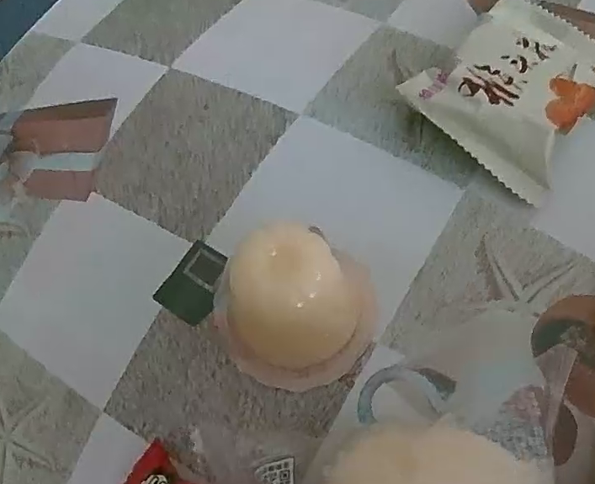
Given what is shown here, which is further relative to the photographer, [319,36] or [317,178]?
[319,36]

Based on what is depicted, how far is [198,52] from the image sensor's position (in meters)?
0.213

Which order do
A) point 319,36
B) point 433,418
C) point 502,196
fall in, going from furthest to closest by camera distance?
point 319,36, point 502,196, point 433,418

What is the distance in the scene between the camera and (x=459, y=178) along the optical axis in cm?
17.1

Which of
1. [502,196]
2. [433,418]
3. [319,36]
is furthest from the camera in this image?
[319,36]

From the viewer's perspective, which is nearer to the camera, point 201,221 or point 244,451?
point 244,451

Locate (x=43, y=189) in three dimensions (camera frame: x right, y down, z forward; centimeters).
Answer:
(-10.4, -2.7, 19.4)

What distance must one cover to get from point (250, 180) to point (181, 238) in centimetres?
3.0

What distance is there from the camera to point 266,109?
193mm

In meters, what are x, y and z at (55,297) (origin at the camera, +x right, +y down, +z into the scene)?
(-0.088, 0.015, 0.172)

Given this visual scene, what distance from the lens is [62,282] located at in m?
0.174

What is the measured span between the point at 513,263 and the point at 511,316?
0.018 meters

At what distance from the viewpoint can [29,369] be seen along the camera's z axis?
0.162 m

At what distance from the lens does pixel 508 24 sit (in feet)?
0.595

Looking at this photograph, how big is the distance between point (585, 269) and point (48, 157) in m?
0.211

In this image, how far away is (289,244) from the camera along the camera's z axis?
0.416 feet

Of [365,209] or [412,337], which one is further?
[365,209]

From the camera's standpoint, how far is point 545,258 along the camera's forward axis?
155 mm

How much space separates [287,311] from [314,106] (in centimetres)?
9.5

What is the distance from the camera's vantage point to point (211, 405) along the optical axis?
0.148 m

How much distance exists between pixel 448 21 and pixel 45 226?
182mm

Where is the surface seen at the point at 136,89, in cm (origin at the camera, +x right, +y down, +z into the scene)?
(-7.0, -6.7, 20.8)

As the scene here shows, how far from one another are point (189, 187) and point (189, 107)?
38mm
